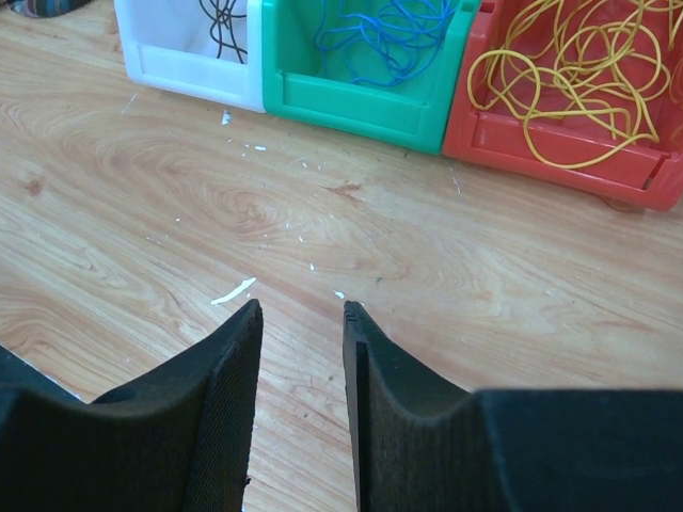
Tell me: the surface at column 410, row 473 or the surface at column 335, row 179, which is nearer the camera?
the surface at column 410, row 473
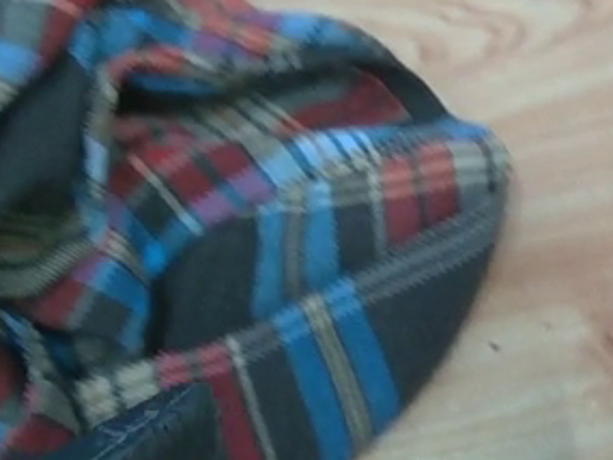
Tell me: the surface at column 304, row 1 or the surface at column 319, row 188, which is nearer the camera?
the surface at column 319, row 188
